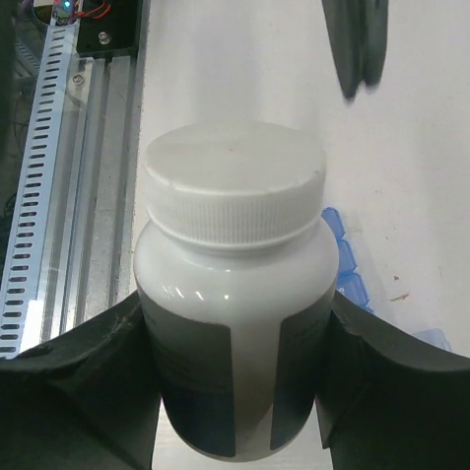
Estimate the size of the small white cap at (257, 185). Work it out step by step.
True span ≈ 3.8 cm
Edges: (142, 185), (323, 185)
Apparent span = 323 − 142 = 181 px
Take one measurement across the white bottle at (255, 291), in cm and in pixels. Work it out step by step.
True span ≈ 4.6 cm
Edges: (139, 291), (333, 291)
Apparent span = 333 − 139 = 194 px
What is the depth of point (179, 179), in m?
0.074
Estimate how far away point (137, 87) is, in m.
0.412
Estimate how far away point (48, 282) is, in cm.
35.6
